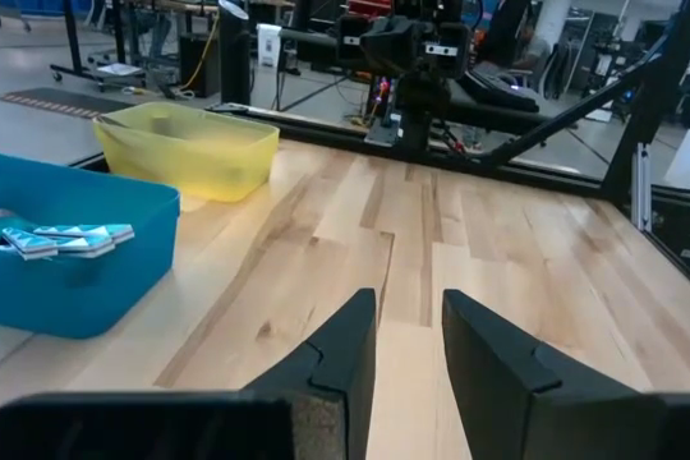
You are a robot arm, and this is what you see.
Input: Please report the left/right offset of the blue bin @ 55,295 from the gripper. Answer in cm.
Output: 20.6 to the left
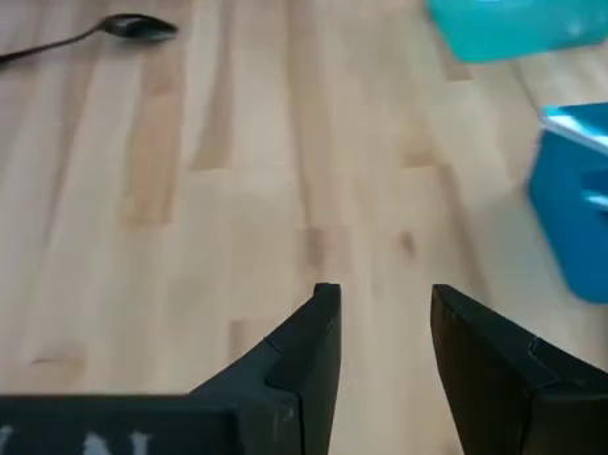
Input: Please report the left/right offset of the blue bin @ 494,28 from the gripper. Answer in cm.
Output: 11.3 to the right
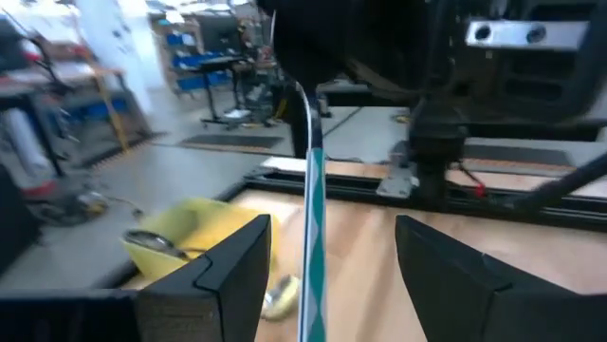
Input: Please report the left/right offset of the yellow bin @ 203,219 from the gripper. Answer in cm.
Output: 17.9 to the left
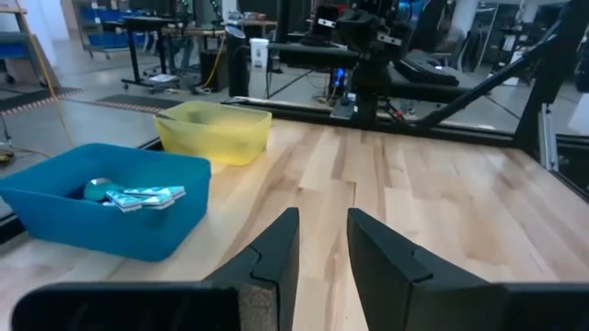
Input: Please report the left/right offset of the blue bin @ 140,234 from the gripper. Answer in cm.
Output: 16.1 to the left
